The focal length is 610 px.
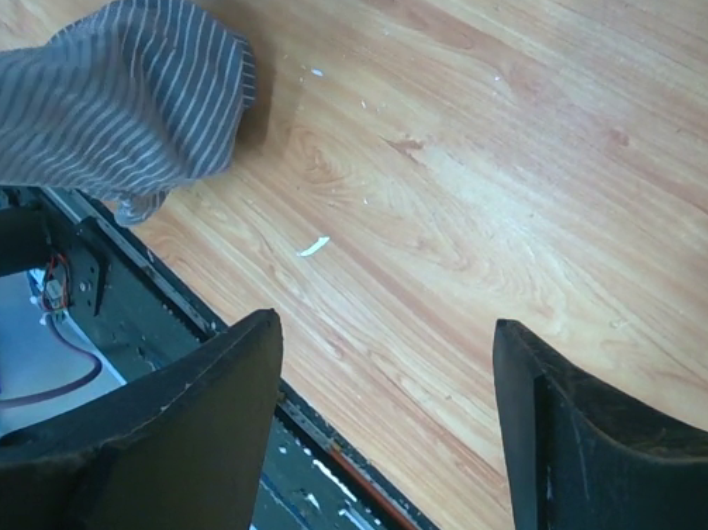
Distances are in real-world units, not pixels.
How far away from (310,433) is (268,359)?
0.328m

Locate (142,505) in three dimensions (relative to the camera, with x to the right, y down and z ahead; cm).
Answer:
(-2.6, 2.9, 7.7)

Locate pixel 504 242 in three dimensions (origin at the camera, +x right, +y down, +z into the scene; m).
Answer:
(0.075, -0.011, 0.295)

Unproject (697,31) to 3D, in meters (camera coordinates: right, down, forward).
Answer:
(0.131, -0.089, 0.216)

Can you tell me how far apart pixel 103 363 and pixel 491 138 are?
0.487m

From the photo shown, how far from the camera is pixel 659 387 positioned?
0.855 ft

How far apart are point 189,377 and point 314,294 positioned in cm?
29.3

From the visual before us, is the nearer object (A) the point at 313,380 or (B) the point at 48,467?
(B) the point at 48,467

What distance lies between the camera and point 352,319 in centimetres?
38.1

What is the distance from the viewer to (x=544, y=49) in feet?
0.843

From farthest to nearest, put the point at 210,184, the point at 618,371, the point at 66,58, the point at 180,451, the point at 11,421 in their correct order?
the point at 11,421 > the point at 210,184 > the point at 66,58 > the point at 618,371 > the point at 180,451

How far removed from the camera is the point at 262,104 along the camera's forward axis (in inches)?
15.14

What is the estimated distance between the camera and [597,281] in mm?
268

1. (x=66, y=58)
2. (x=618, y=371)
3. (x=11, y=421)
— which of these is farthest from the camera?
(x=11, y=421)

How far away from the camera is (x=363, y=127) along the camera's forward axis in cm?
33.5

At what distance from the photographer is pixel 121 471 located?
0.071m

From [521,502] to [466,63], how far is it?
0.738 ft

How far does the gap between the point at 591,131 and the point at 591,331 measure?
93mm

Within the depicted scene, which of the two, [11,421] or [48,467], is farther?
[11,421]

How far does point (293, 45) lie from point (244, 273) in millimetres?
165

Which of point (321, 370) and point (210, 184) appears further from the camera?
point (210, 184)

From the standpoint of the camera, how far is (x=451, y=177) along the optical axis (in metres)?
0.306

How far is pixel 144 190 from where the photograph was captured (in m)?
0.381
